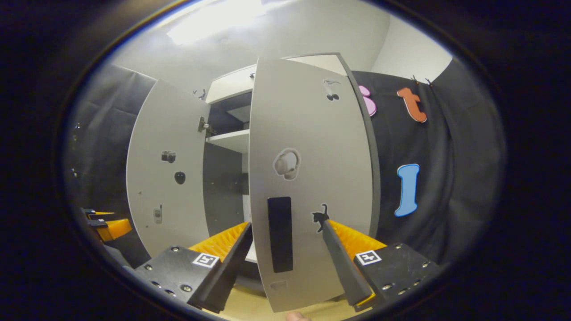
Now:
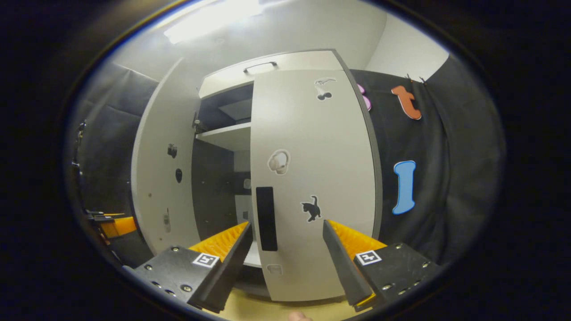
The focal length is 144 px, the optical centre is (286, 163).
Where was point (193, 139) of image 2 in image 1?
[203, 142]
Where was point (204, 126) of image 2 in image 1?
[213, 130]
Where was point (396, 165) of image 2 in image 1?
[400, 168]
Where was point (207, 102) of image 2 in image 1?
[216, 106]
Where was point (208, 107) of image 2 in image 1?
[217, 111]
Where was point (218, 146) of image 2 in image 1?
[228, 149]
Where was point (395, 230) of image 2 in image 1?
[396, 232]
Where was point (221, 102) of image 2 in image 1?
[230, 106]
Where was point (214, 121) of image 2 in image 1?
[224, 125]
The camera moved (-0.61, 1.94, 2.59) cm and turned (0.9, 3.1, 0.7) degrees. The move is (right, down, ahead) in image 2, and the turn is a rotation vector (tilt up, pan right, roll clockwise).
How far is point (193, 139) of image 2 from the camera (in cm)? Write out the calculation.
In image 1: (203, 142)
Lens distortion: too large to triangulate
Depth: about 39.5 cm
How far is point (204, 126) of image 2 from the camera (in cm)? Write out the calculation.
In image 1: (213, 130)
Lens distortion: too large to triangulate
Depth: about 43.7 cm
